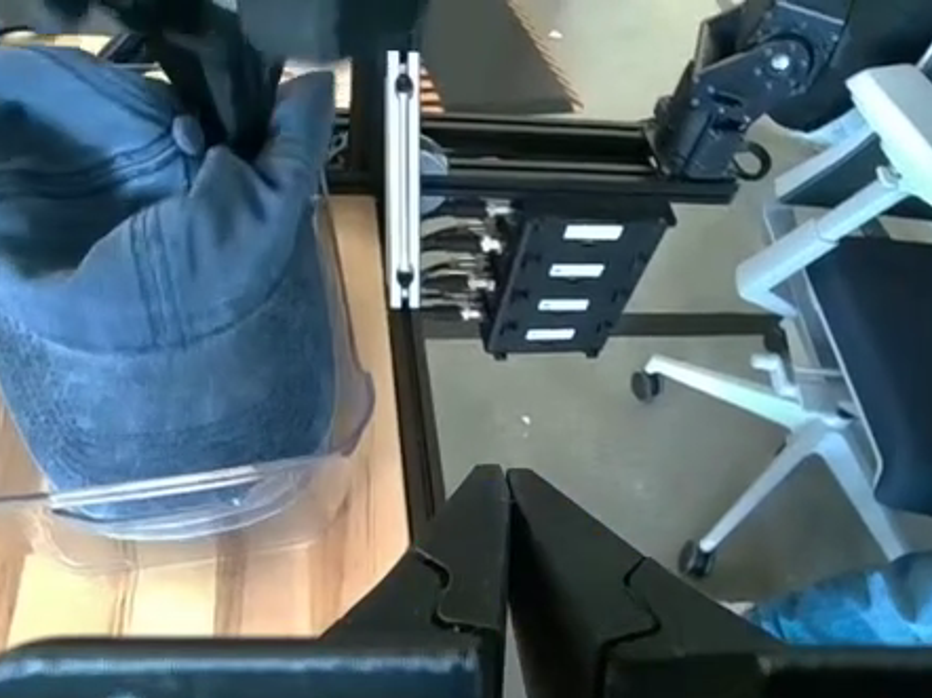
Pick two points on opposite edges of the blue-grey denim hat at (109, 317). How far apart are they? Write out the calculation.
Physical size ≈ 17.9 cm
Edge pixels: (108, 63), (111, 483)
Apparent size = sqrt((111 - 108)^2 + (483 - 63)^2) = 420 px
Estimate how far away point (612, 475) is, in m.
1.43
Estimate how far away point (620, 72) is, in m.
2.25
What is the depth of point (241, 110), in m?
0.29
